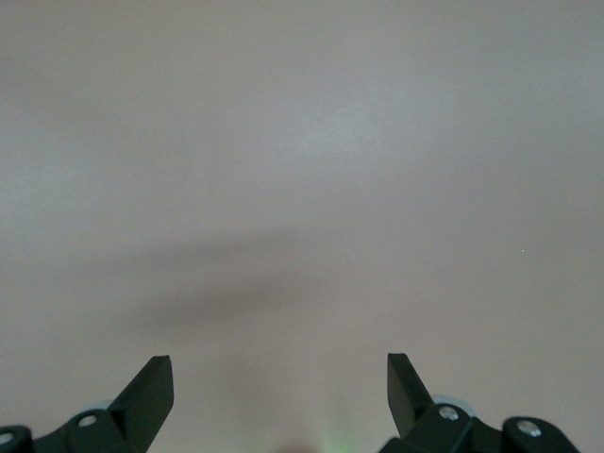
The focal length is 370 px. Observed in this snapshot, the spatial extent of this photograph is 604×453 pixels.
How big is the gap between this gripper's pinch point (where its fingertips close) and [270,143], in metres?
0.51

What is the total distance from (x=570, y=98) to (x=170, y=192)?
2.343ft

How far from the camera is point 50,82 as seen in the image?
60.4 cm

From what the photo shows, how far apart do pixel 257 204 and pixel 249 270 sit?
0.395 feet

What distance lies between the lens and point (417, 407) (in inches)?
4.47

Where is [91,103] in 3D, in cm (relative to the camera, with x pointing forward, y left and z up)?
(61.1, 36.0, 21.0)

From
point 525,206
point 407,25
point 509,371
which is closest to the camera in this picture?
point 407,25

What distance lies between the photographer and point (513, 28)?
60.8 cm

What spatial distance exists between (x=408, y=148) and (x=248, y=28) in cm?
33.5

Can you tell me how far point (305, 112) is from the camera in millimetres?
622

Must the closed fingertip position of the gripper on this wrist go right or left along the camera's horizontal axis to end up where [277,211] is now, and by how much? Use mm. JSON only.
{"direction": "left", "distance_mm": 36}

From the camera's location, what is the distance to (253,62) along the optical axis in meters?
0.61

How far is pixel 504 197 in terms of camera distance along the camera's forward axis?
650mm

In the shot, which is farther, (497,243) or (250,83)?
(497,243)

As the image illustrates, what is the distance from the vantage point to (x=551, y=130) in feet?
2.08

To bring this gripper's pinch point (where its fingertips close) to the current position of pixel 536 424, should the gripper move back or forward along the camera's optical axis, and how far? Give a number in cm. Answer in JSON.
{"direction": "back", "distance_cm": 6.8}

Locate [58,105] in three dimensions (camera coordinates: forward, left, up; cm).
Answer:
(61.0, 41.5, 20.7)

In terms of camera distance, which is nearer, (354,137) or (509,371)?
(354,137)

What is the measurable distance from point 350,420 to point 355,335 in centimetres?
17.7

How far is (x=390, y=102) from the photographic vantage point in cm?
62.2

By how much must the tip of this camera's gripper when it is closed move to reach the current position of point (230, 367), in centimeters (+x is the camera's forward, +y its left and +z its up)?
(52.2, 12.8, -20.3)

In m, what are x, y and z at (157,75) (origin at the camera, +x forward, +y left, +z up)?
(0.607, 0.246, 0.254)

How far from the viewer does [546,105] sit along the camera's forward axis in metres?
0.63

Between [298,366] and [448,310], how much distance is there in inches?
11.82

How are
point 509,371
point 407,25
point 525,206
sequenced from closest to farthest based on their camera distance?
point 407,25 → point 525,206 → point 509,371

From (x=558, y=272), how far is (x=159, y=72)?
79.6 centimetres
